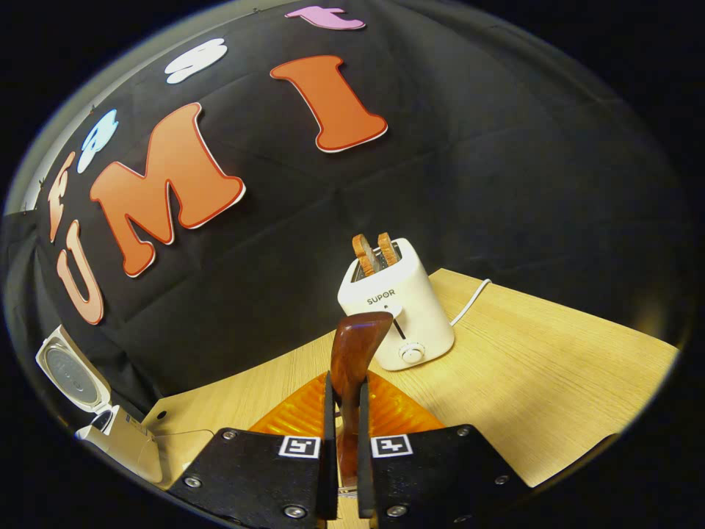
Query: Depth difference? the spot at pixel x=180, y=353 vs. the spot at pixel x=335, y=387. In inches, please. Format: JSON
Result: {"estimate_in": 13.1}
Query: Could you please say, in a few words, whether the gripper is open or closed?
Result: Closed, around a brown object.
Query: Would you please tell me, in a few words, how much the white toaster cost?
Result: Sorry, the photo can't tell.
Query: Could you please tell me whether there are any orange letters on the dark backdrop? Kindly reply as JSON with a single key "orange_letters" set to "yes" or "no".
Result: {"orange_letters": "yes"}
Query: Where along the depth axis is the spot at pixel x=493, y=257, counting from the camera? In inches, please. Format: JSON
Result: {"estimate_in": 19.6}
Query: In the actual world, the spot at pixel x=335, y=387 is how far from the spot at x=353, y=353? In inches, please. Format: JSON
Result: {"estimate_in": 1.2}
